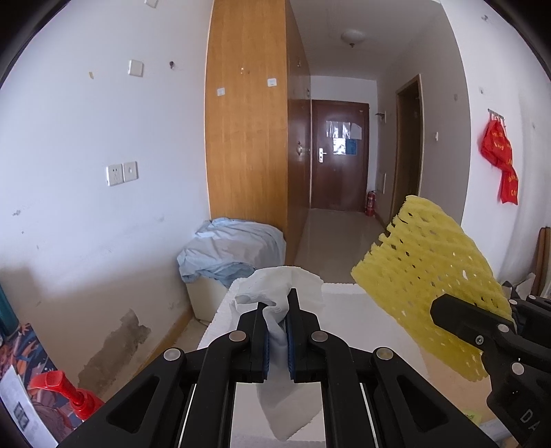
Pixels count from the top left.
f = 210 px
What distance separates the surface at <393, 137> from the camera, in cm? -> 239.2 centimetres
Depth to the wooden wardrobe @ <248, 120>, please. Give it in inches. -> 48.2 inches
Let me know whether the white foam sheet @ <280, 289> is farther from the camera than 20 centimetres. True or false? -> false
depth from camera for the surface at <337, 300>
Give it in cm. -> 20.6 centimetres
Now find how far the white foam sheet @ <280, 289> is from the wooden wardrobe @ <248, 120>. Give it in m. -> 1.388 metres
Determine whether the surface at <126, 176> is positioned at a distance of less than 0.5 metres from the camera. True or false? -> false
